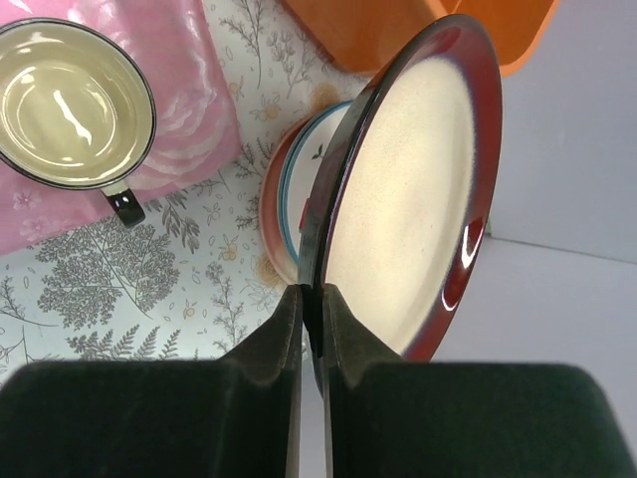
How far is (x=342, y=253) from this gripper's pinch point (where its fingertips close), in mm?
39

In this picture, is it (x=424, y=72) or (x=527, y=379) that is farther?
(x=424, y=72)

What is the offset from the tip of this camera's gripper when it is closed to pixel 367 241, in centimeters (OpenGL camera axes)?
(2.6, 2.0, -5.0)

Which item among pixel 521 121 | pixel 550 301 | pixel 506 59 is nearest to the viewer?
pixel 506 59

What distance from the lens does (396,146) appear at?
193 millimetres

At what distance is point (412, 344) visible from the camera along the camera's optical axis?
0.261 metres

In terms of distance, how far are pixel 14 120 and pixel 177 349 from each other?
0.235 meters

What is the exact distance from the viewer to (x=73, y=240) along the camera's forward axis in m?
0.302

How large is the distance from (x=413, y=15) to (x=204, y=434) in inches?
11.63

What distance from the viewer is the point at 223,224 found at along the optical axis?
37.1 centimetres

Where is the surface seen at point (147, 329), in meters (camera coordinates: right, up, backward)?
(-0.153, -0.077, -0.348)

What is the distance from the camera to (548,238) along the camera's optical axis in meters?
0.569

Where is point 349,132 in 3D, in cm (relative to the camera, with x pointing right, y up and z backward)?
(1.0, 3.7, -13.2)

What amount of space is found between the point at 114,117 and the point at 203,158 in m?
0.099

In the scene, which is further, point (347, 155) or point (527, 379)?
point (347, 155)

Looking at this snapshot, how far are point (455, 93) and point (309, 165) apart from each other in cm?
19.3

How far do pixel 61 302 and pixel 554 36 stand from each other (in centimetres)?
57.1

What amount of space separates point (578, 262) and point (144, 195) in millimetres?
542

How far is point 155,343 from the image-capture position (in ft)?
1.164

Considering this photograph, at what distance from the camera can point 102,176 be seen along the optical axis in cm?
22.9

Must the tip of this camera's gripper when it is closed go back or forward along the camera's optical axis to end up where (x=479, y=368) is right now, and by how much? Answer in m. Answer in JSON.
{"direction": "back", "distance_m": 0.115}

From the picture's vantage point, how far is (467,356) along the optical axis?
1.439ft

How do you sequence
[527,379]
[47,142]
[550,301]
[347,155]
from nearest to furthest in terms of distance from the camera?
[527,379]
[347,155]
[47,142]
[550,301]

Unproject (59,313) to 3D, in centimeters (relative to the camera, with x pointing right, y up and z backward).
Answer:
(-20.5, -5.5, -30.5)

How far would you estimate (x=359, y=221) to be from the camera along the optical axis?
18.9 centimetres

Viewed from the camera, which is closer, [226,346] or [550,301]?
[226,346]

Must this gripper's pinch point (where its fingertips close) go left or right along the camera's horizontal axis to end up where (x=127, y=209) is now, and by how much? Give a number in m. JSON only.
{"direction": "left", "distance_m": 0.122}
